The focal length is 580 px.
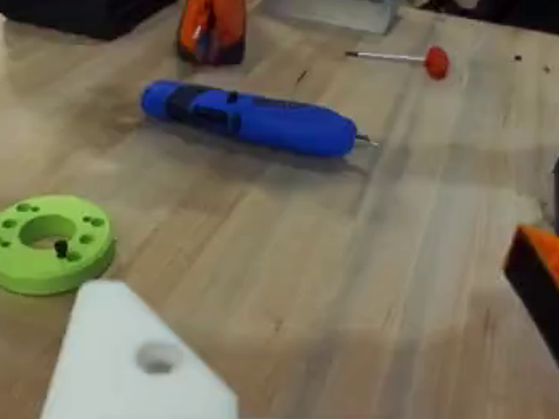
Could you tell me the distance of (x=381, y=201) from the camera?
50.2cm

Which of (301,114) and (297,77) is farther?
(297,77)

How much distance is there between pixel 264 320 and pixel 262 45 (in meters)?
0.47

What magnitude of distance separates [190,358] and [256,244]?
30.7cm

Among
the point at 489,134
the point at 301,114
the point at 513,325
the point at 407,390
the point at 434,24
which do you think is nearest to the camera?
the point at 407,390

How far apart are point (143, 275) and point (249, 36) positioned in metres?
0.48

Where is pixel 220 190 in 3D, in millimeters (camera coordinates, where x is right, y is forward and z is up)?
(-50, 489, 16)

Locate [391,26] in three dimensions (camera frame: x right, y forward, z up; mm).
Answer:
(158, 855, 262)

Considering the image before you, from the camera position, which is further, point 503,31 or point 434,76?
point 503,31

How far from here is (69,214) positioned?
40.9 cm

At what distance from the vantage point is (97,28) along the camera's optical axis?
0.71m

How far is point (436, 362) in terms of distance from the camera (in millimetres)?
369

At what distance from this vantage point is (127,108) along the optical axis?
23.18 inches

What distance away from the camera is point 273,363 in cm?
35.2

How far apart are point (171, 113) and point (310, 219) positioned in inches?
7.16

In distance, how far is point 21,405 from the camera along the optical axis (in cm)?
30.7

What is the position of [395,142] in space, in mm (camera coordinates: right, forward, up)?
(114, 588, 66)

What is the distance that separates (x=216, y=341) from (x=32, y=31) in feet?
1.79

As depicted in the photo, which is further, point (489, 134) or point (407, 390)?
point (489, 134)

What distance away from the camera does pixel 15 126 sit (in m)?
0.54

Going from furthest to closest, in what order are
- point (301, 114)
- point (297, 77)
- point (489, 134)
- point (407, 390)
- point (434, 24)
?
point (434, 24) > point (297, 77) > point (489, 134) > point (301, 114) > point (407, 390)

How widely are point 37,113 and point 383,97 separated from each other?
0.37 m

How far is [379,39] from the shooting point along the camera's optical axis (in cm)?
81.5
